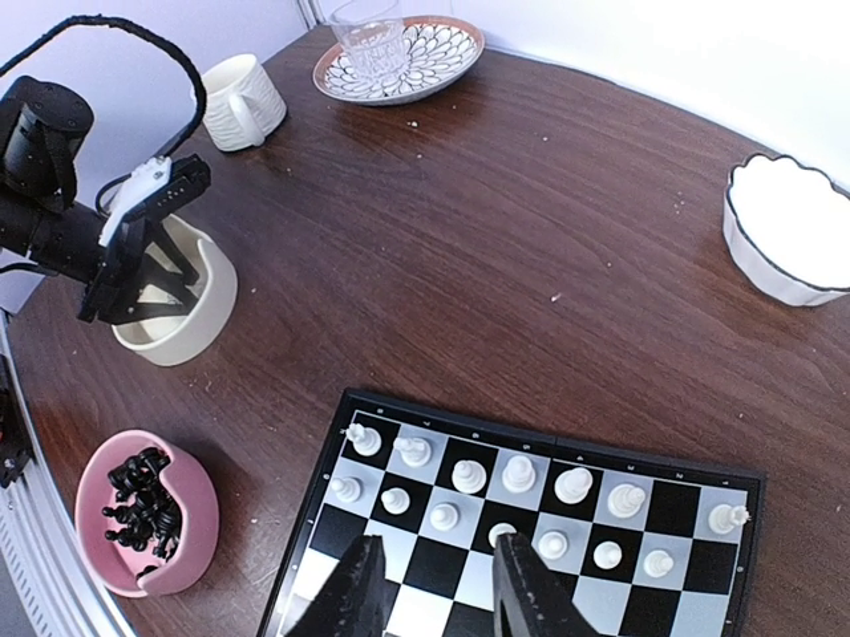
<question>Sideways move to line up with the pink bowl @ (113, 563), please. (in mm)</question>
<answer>left: 249 millimetres</answer>
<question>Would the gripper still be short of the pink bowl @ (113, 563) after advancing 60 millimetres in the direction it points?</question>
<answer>yes</answer>
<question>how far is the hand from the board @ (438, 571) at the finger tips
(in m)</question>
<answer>approximately 0.164 metres</answer>
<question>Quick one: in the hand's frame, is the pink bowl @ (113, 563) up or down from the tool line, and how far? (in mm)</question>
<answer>down: 191 millimetres</answer>
